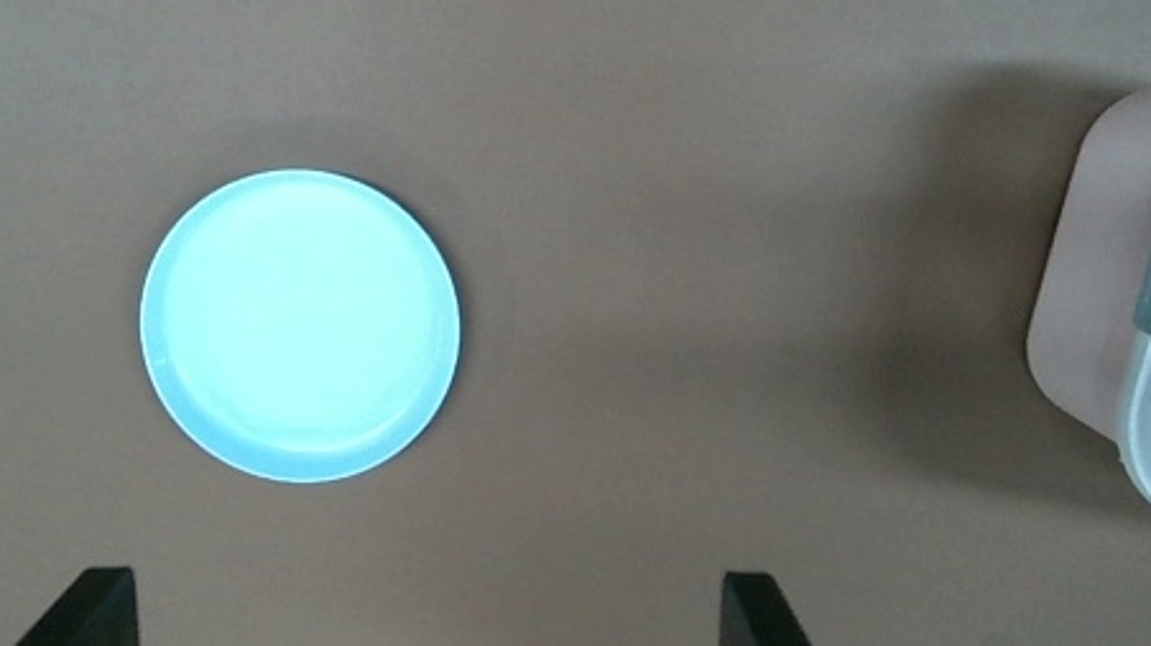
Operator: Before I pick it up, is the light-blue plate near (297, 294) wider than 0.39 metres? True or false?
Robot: false
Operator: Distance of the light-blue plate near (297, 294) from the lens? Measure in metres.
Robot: approximately 0.59 metres
